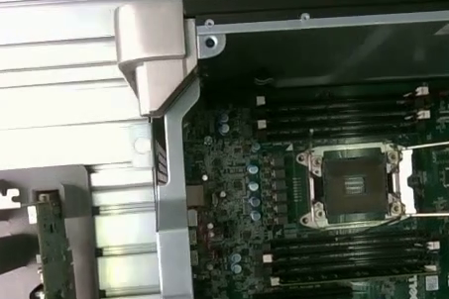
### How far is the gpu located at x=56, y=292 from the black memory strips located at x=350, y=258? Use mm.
255

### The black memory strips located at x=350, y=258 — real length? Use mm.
156

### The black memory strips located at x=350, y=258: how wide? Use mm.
39

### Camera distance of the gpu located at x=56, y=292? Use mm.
306

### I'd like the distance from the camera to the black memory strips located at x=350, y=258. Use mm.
354

